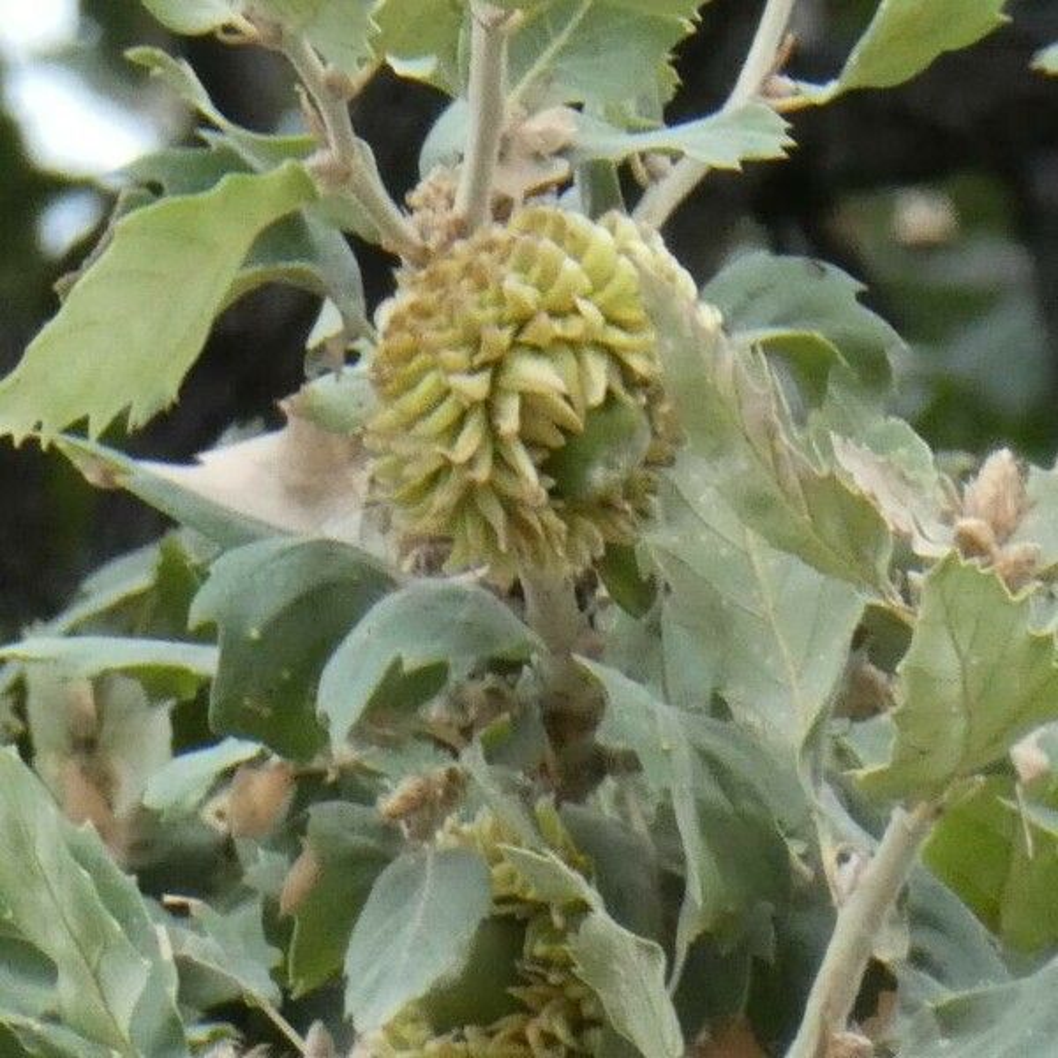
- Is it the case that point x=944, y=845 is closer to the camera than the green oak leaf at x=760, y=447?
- no
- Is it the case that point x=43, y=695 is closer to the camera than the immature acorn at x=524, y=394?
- no
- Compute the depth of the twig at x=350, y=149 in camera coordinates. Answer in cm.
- 42.6 centimetres.
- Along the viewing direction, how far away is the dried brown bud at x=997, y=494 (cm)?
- Estimated at 40.0 centimetres.
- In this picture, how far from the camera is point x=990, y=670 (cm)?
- It's about 38.0 centimetres away.
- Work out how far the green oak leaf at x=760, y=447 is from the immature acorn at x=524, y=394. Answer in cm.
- About 3.5 centimetres, straight-line.
